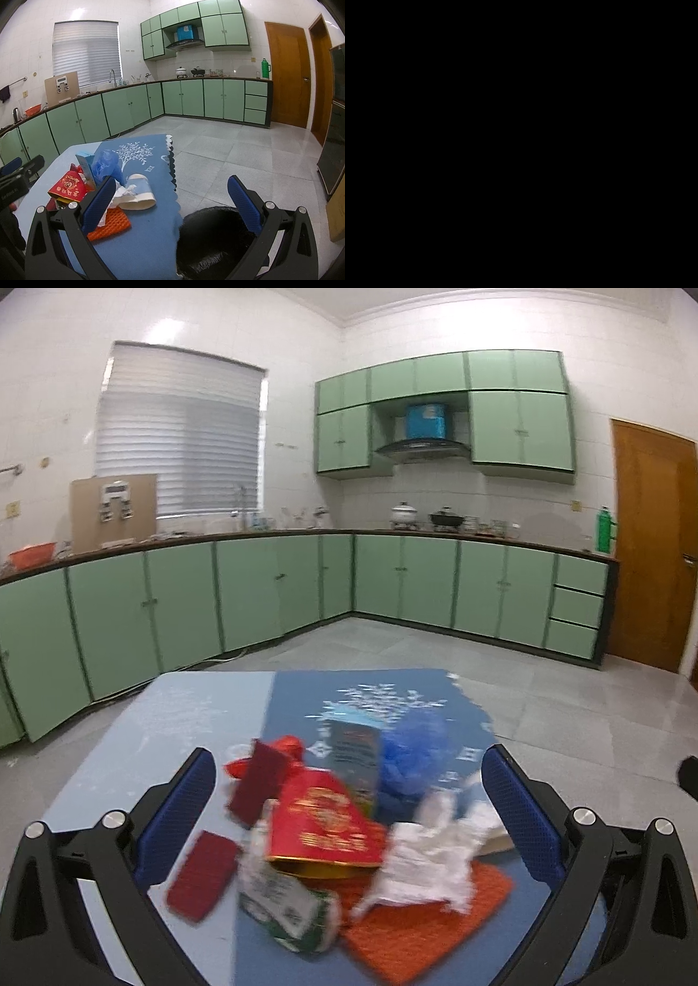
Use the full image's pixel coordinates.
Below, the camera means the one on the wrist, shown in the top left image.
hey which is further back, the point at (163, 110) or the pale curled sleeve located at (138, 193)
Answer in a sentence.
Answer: Between the point at (163, 110) and the pale curled sleeve located at (138, 193), the more distant from the lens is the point at (163, 110).
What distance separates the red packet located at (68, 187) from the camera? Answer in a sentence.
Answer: Along the camera's viewing axis, the red packet located at (68, 187) is 0.22 m out.
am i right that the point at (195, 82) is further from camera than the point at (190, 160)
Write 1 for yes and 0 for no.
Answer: 1
